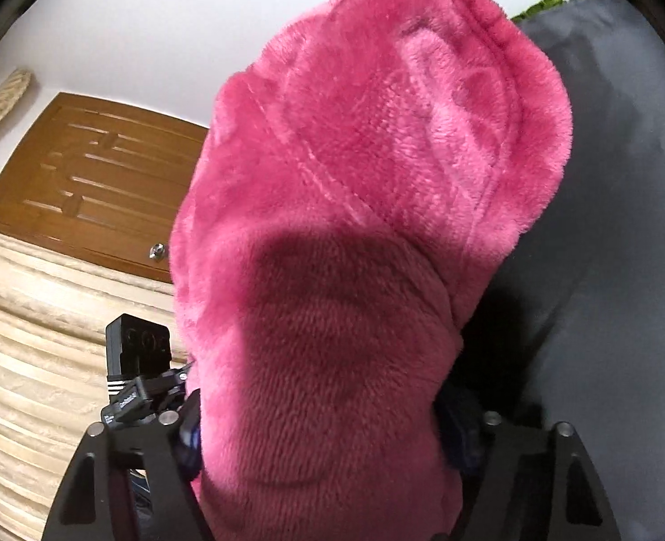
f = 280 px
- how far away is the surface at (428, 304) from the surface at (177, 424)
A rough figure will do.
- Measured in 3D, the distance from the surface at (177, 424) to the surface at (428, 304) is 9cm.
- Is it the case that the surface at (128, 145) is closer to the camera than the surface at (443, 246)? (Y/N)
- N
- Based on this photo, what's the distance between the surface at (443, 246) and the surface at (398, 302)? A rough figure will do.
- The real-world distance between the surface at (443, 246) and the surface at (398, 302) is approximately 2cm.
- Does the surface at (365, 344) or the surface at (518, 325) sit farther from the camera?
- Of the surface at (365, 344) and the surface at (518, 325), the more distant from the viewpoint is the surface at (518, 325).
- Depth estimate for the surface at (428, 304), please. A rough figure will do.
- The surface at (428, 304) sits 7cm from the camera.
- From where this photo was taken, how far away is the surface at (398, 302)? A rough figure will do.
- The surface at (398, 302) appears at a camera distance of 7cm.
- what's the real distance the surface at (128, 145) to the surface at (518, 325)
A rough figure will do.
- distance from the surface at (128, 145) to the surface at (518, 325) is roughly 182cm
